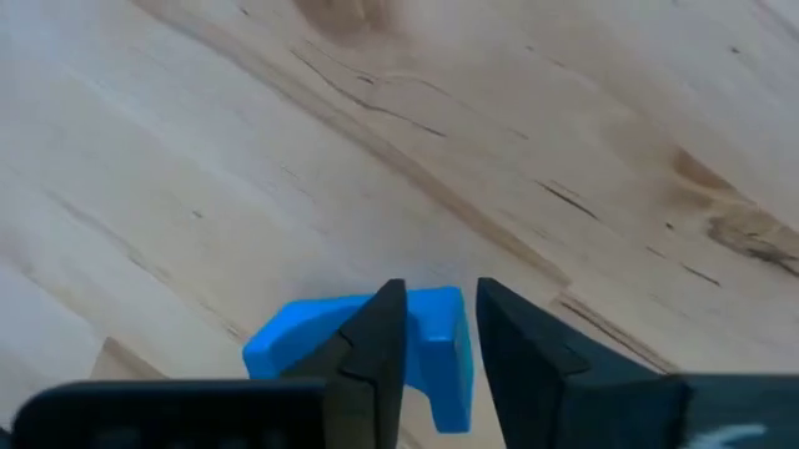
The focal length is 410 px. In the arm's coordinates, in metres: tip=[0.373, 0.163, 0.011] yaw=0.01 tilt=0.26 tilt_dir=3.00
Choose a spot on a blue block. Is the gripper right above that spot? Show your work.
Blue block: pixel (440, 327)
Going straight down, the gripper lands at: (445, 295)
Offset right in the image ≈ 0.001 m
Offset up in the image ≈ -0.004 m
Image right, in the arm's axes = (cos(yaw), sin(yaw)) = (cos(0.01), sin(0.01)) = (1.000, 0.010)
Image up, in the arm's axes = (-sin(yaw), cos(yaw)) = (-0.010, 1.000)
Move = offset right * image right + offset up * image up = 0.001 * (1.000, 0.010) + (-0.004) * (-0.010, 1.000) = (0.001, -0.004) m
Target = tip + move = (0.373, 0.163) + (0.001, -0.004) = (0.374, 0.159) m
Length of the move = sqrt(0.001^2 + (-0.004)^2) = 0.004 m
Lined up (within 0.02 m)? 0.004 < 0.02, so yes
